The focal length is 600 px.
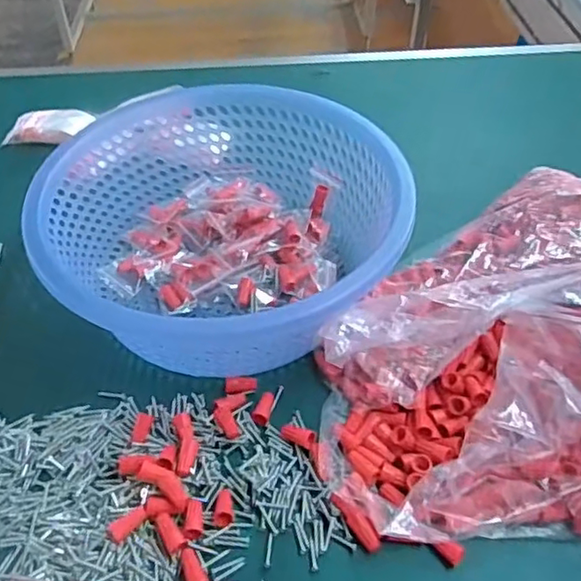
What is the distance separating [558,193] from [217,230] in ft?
0.928

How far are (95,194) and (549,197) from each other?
1.230 ft

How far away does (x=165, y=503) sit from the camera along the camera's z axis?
364 mm

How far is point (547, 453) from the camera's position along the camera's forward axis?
372mm

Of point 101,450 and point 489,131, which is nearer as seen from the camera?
point 101,450

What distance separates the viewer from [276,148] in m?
0.545

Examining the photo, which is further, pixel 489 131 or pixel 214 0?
pixel 214 0

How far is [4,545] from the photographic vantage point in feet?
1.176

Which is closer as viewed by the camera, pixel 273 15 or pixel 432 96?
pixel 432 96

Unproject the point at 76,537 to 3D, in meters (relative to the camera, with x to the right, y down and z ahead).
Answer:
(-0.128, 0.147, 0.355)

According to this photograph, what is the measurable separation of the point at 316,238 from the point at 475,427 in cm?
20.7

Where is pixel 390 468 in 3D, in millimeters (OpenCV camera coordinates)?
(63, 112, 388)

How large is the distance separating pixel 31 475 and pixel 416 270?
316 millimetres

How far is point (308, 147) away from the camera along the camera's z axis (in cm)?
52.9

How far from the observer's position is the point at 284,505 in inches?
14.84

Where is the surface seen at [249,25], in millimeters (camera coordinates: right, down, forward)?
(-148, -947, 2114)

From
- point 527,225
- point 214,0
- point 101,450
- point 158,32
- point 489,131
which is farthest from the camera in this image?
point 214,0

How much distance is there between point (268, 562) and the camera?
357 mm

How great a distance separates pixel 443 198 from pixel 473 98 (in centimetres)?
13.2

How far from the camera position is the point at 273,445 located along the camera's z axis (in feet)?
1.329

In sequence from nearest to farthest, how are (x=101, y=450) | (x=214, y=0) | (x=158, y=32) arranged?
1. (x=101, y=450)
2. (x=158, y=32)
3. (x=214, y=0)

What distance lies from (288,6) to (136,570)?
226.7 centimetres

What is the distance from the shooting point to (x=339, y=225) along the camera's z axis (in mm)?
527
